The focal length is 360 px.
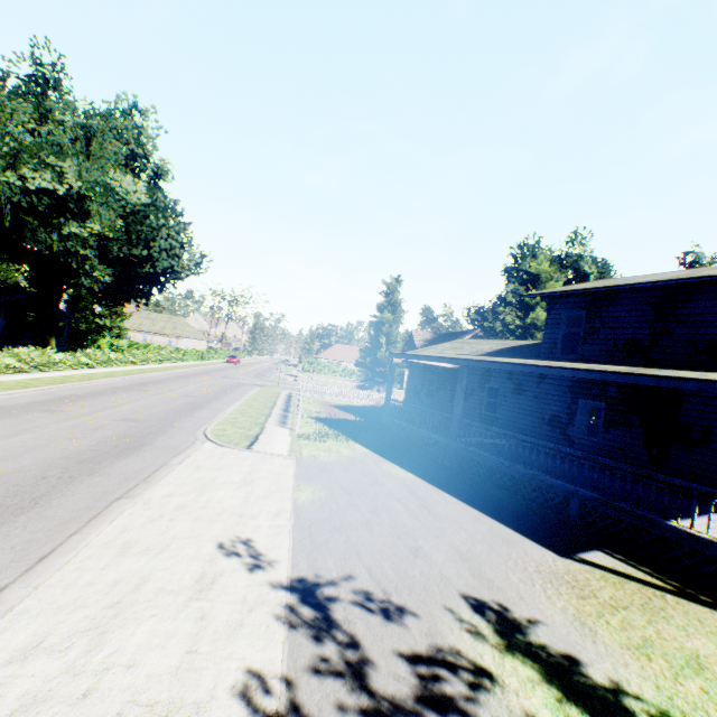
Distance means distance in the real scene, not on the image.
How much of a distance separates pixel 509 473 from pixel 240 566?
9479 millimetres

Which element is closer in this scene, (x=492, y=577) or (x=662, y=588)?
(x=492, y=577)

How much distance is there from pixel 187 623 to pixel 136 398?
17290 millimetres

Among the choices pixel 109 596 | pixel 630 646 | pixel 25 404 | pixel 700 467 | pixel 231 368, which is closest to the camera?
pixel 109 596

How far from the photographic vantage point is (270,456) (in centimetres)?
1200

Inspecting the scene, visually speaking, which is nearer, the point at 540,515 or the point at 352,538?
the point at 352,538

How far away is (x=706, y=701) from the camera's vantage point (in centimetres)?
456

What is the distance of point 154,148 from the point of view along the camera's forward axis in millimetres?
34281

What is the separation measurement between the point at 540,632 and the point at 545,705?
1370mm

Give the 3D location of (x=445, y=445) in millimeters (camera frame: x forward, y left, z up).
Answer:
(15375, -3724, -3724)

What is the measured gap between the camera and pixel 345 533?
7.54 metres

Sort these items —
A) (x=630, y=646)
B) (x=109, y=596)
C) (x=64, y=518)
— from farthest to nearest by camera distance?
(x=64, y=518) > (x=630, y=646) > (x=109, y=596)

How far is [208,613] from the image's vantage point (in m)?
4.71

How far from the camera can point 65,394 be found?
17078 millimetres

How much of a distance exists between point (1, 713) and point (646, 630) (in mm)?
8395

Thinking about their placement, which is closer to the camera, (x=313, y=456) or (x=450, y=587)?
(x=450, y=587)

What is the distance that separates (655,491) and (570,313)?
776cm

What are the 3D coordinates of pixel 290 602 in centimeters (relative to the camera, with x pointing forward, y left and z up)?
(523, 99, -355)

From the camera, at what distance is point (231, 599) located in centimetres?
504

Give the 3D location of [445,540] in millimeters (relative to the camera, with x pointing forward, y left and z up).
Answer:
(7930, -1920, -4027)

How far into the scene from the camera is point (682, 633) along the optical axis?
5891 millimetres

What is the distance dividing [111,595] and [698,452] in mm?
16047

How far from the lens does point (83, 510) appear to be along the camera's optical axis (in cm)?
685
